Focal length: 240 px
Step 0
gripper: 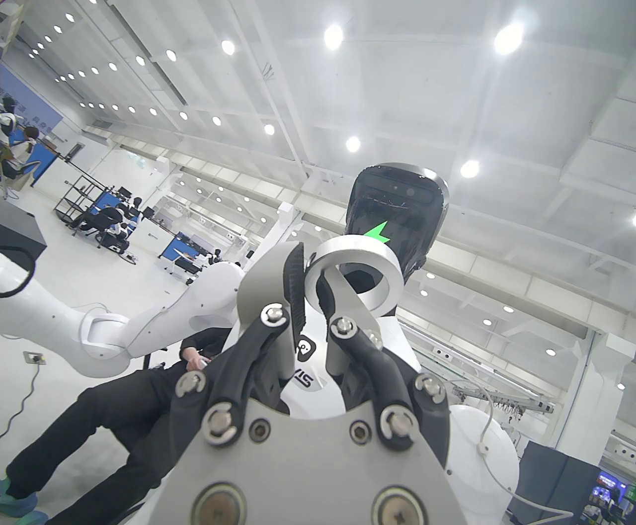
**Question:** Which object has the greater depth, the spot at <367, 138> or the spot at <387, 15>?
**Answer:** The spot at <367, 138>

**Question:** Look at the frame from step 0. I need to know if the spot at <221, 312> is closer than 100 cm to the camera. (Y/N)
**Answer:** Y

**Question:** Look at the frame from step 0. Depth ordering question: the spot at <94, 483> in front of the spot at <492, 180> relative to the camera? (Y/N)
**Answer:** Y

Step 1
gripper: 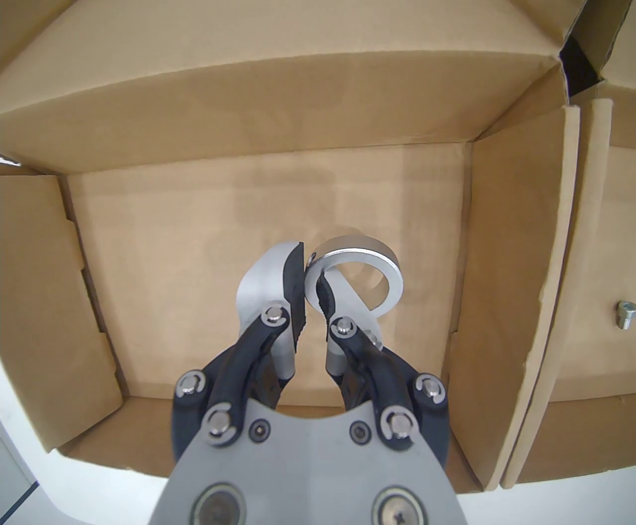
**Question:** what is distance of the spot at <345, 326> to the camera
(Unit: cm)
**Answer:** 9 cm

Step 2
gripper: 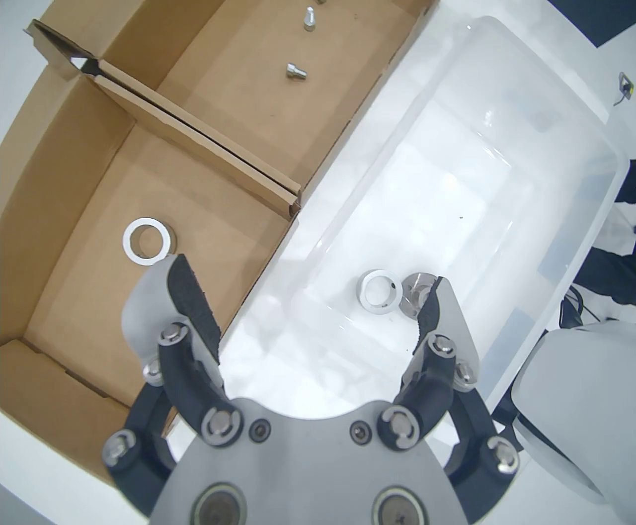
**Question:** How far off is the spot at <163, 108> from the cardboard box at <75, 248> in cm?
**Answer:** 19 cm

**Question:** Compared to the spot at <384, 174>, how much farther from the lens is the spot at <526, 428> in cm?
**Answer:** 5 cm

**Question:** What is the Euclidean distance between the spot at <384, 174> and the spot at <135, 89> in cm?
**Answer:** 25 cm

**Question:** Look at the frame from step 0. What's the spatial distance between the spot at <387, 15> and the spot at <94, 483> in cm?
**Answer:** 444 cm

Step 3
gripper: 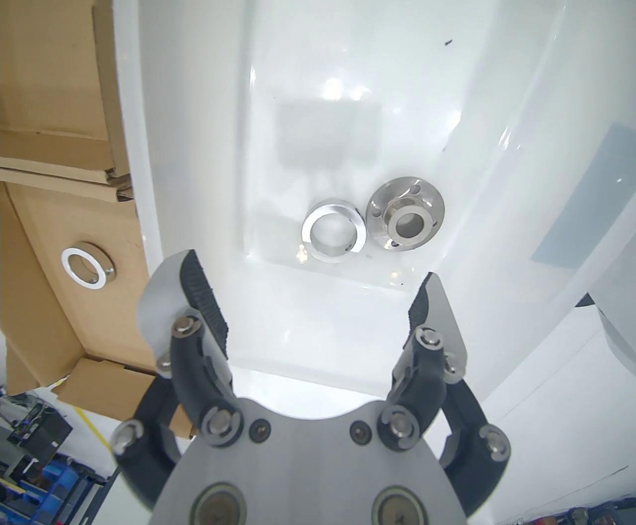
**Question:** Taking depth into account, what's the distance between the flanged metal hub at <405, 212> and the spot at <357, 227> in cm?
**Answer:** 4 cm

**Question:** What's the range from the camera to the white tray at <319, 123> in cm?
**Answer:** 16 cm

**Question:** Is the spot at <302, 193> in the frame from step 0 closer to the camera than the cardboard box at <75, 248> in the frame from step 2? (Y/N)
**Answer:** N

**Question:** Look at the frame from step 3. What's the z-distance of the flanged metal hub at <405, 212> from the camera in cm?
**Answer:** 16 cm

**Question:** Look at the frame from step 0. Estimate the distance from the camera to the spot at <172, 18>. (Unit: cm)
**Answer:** 359 cm

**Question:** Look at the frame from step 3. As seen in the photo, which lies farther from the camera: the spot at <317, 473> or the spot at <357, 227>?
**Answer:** The spot at <357, 227>

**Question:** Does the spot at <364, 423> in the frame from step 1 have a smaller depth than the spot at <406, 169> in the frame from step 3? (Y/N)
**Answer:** Y

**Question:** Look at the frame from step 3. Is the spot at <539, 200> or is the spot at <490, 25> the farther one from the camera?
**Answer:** The spot at <539, 200>

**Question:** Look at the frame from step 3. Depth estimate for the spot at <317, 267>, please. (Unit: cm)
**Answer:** 21 cm

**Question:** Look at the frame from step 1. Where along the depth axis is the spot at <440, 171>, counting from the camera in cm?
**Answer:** 15 cm

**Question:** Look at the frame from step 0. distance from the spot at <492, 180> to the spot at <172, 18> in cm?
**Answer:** 584 cm

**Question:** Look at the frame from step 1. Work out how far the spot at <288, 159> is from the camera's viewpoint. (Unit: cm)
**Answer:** 15 cm

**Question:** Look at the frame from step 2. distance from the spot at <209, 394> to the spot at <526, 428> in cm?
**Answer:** 48 cm

